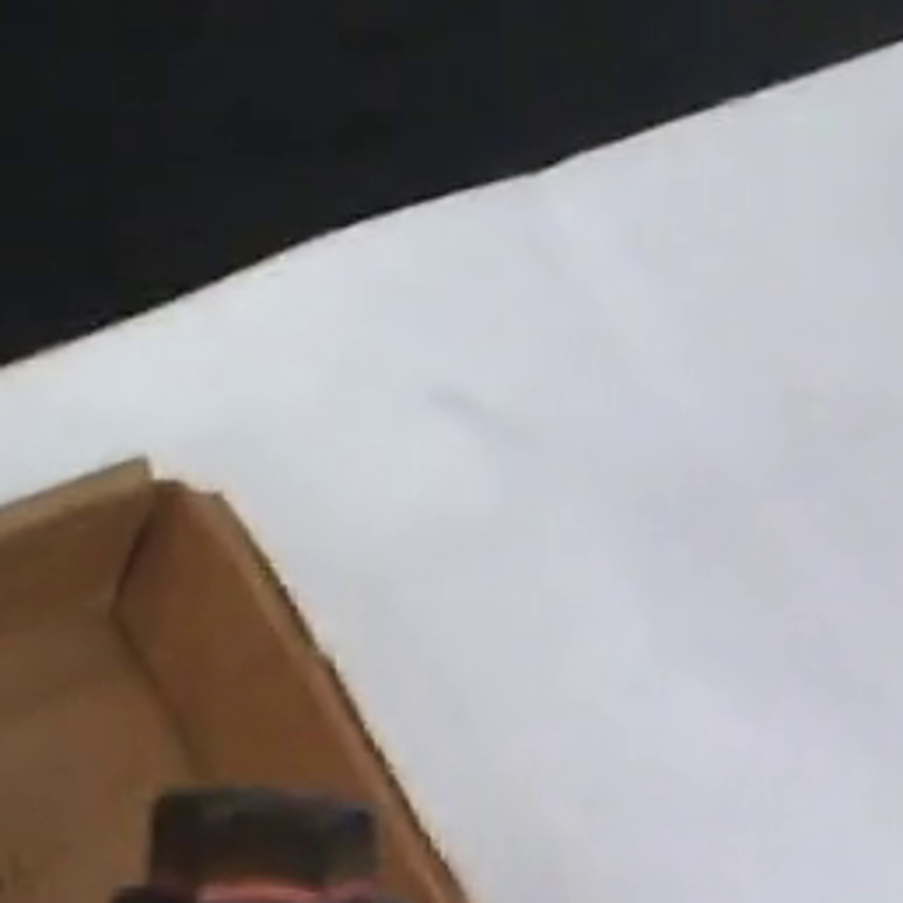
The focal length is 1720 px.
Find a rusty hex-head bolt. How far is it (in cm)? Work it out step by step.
Pixel: (218, 845)
Edges: (152, 847), (376, 847)
Size in the image = 376 − 152 = 224 px
Actual size ≈ 1.5 cm
Distance from the camera = focal length × actual size ÷ size in the image = 1720 × 1.5 ÷ 224 = 11.5 cm
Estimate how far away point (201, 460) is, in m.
0.324
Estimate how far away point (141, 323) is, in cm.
33.1
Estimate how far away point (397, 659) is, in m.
0.322
